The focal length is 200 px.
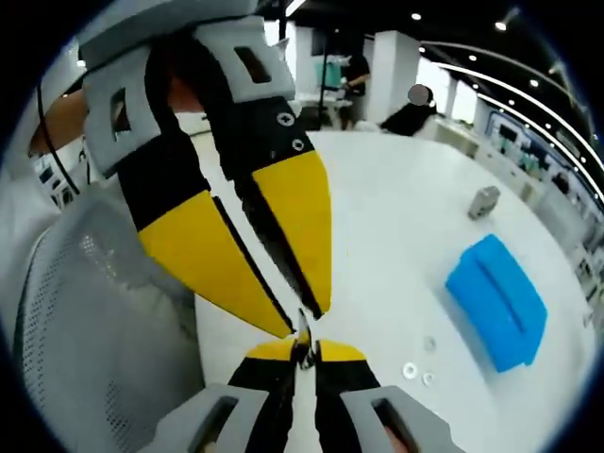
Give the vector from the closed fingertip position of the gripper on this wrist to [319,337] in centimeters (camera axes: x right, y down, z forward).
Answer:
(0.9, 2.6, 4.1)

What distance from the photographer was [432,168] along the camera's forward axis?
477mm

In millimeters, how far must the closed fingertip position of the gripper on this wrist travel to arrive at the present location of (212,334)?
101

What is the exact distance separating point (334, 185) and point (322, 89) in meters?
1.491

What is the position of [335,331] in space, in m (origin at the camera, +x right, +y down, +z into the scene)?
(0.028, 0.084, 0.171)

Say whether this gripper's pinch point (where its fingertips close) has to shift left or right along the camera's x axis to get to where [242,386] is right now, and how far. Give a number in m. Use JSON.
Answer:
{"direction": "left", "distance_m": 0.027}

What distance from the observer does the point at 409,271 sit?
221mm

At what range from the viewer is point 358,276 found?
0.706 ft

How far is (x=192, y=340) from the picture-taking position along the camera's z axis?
155mm

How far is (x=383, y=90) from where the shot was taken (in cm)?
268.6

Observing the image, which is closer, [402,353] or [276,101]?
[276,101]

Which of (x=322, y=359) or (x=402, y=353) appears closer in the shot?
(x=322, y=359)

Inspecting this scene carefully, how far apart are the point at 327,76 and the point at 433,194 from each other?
1496 millimetres

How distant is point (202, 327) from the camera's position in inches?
6.47

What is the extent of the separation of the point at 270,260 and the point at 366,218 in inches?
6.15

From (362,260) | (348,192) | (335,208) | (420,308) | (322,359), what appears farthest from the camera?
(348,192)

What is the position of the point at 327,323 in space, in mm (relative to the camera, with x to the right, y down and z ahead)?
(21, 77, 176)

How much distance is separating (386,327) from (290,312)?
0.096 m

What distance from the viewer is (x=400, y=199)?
1.093 feet

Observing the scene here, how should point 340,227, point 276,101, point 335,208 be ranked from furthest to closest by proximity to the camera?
point 335,208 → point 340,227 → point 276,101

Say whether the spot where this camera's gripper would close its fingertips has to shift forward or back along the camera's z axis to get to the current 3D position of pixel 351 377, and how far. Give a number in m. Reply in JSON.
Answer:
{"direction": "back", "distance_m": 0.061}

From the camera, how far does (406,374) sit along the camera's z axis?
0.136 metres

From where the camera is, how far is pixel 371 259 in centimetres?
23.3

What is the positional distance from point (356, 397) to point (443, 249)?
0.910ft

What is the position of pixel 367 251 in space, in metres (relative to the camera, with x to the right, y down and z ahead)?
(0.079, 0.013, 0.242)

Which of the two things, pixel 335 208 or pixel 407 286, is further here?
pixel 335 208

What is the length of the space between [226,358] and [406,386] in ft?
0.537
